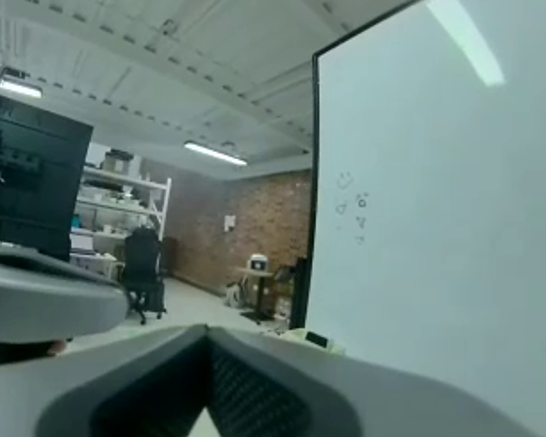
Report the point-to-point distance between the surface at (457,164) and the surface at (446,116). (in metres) ~0.09 m
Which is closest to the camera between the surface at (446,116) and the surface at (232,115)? The surface at (446,116)
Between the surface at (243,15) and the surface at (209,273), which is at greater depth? The surface at (209,273)
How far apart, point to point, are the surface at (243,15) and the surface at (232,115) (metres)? ~1.74 m
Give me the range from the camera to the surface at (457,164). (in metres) ~0.42 m
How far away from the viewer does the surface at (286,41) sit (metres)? ~2.06 m
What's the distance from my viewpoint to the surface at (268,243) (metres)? ~4.18 m
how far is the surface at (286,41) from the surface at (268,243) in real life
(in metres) ~2.85 m
